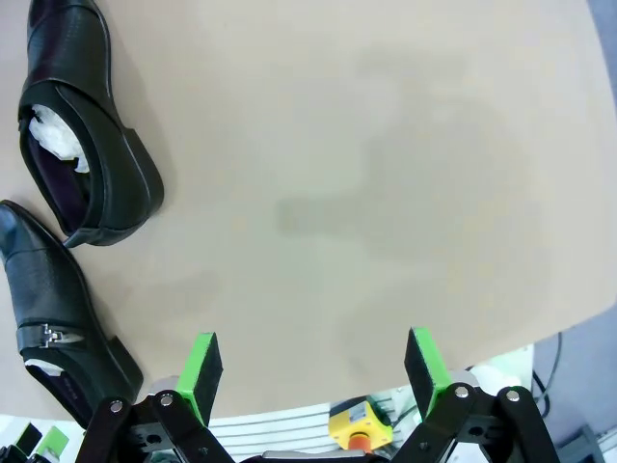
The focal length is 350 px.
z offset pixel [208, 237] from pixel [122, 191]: 0.08 m
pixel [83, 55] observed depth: 0.20 m
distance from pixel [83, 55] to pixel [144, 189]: 0.12 m
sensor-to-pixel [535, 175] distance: 0.26 m
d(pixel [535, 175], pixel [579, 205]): 0.06 m
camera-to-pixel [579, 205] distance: 0.26 m
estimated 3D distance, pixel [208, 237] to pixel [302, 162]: 0.10 m
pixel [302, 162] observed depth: 0.27 m
